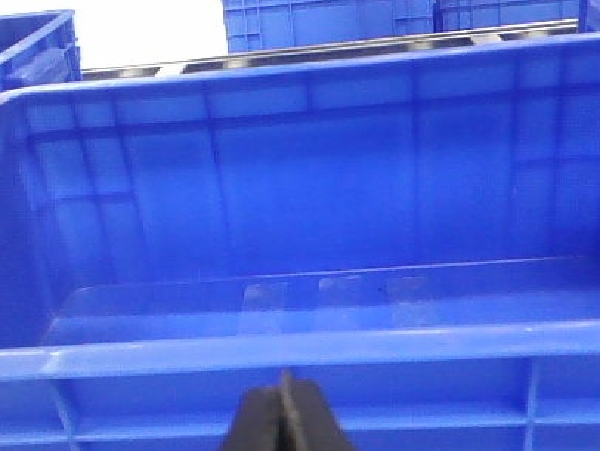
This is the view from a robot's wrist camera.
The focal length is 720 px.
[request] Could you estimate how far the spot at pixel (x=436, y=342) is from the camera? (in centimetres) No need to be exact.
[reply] 20
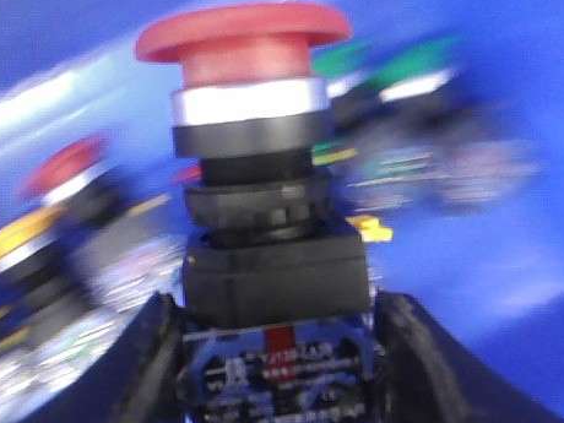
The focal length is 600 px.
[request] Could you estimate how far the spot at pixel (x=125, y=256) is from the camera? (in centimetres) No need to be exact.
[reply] 26
